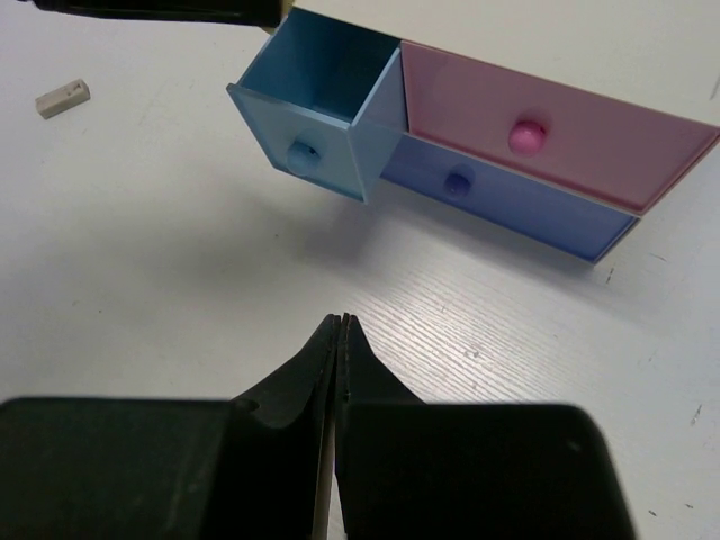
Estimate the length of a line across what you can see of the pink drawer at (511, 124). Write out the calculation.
Real size ≈ 14.8 cm
Endpoints: (406, 95), (685, 173)
Apparent size = sqrt((685 - 406)^2 + (173 - 95)^2) = 290 px
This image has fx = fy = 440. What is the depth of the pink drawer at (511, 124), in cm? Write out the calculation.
Distance from the camera = focal length * real size / apparent size = 440 * 14.8 / 290 = 22.5 cm
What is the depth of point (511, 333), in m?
0.319
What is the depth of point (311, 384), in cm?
8.8
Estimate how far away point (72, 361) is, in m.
0.367
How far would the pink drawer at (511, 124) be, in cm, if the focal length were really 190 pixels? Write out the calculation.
Distance from the camera = focal length * real size / apparent size = 190 * 14.8 / 290 = 9.7 cm
